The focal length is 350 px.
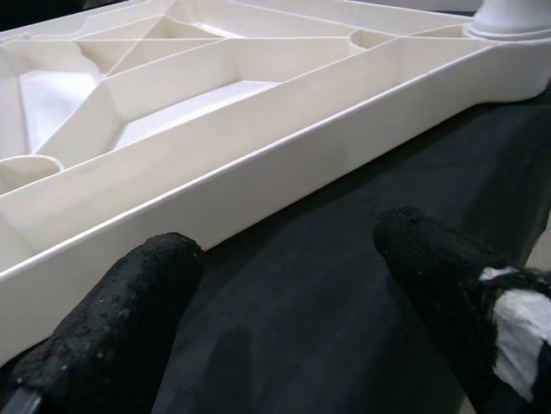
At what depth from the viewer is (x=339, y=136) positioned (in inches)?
6.28

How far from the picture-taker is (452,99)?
19.2 centimetres

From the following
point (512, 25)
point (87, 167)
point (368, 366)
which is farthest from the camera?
point (512, 25)

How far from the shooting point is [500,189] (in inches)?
6.57

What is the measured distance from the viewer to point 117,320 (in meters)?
0.061

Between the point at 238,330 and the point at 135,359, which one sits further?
the point at 238,330

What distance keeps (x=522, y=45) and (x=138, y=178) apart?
207mm

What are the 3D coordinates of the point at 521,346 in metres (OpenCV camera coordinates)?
(0.037, 0.022, 0.054)

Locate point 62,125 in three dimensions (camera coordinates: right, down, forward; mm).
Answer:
(-123, -46, 197)

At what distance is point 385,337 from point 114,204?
0.129 meters

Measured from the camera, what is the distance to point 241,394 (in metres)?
0.111

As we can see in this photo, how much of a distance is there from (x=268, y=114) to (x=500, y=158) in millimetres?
123

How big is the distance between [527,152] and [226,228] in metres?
0.160

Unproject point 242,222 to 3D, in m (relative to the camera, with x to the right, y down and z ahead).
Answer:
(-0.017, 0.007, 0.155)

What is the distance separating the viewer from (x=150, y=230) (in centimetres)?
12.7

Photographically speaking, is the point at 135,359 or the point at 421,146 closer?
the point at 135,359

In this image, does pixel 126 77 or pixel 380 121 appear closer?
pixel 380 121

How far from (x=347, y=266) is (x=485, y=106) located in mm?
153

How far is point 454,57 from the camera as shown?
203 millimetres

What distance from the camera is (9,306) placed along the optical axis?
0.367 ft

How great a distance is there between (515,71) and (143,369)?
0.732 feet

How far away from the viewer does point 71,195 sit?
15.2 cm

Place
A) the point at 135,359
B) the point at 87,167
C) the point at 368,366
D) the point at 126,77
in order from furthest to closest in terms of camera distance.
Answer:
the point at 126,77 → the point at 87,167 → the point at 368,366 → the point at 135,359
